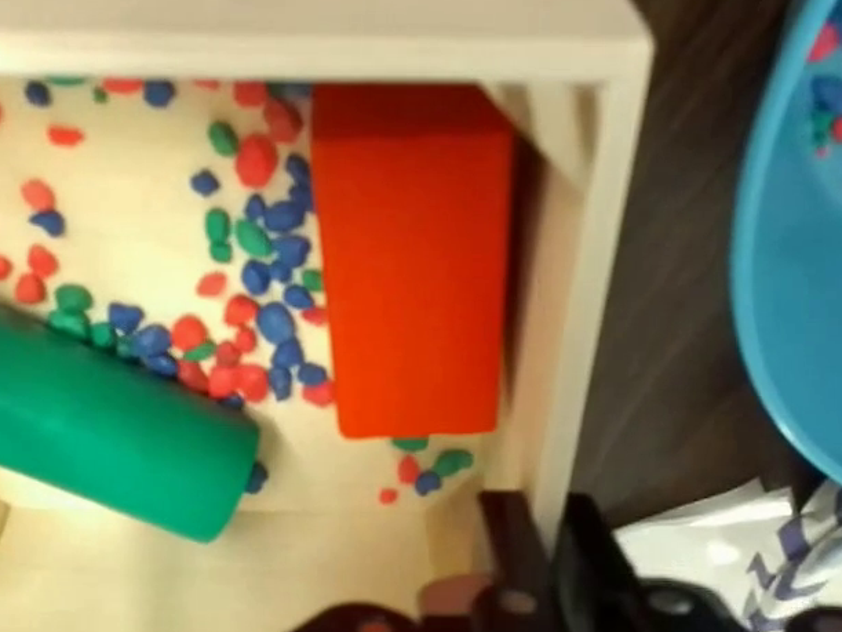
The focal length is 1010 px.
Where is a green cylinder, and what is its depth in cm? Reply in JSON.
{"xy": [43, 406], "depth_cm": 19.7}
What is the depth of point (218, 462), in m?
0.209
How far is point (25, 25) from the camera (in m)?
0.110
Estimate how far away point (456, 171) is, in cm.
15.5
